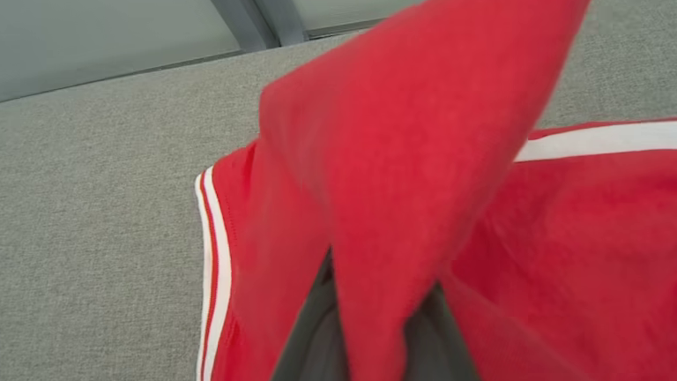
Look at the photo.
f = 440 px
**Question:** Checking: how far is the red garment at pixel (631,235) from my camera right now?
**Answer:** 180 mm

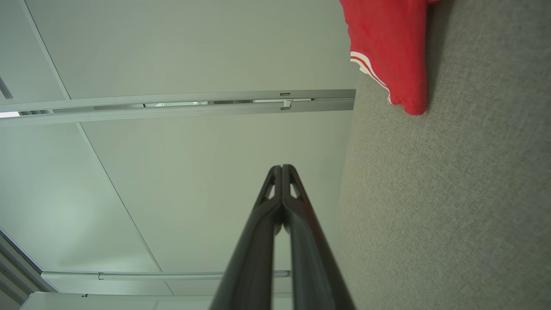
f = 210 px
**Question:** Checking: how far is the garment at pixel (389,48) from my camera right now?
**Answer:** 165 mm

